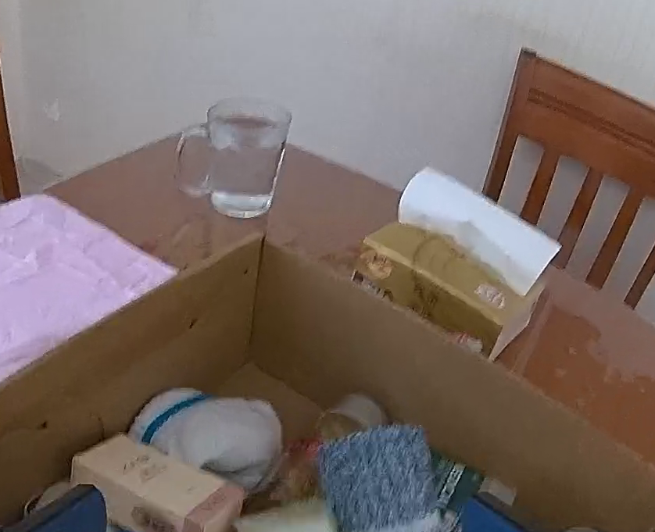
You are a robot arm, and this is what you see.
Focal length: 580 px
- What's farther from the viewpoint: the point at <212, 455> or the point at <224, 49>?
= point at <224, 49>
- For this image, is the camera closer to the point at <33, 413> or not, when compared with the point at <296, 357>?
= yes
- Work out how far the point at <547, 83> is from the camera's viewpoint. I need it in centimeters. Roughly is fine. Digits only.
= 94
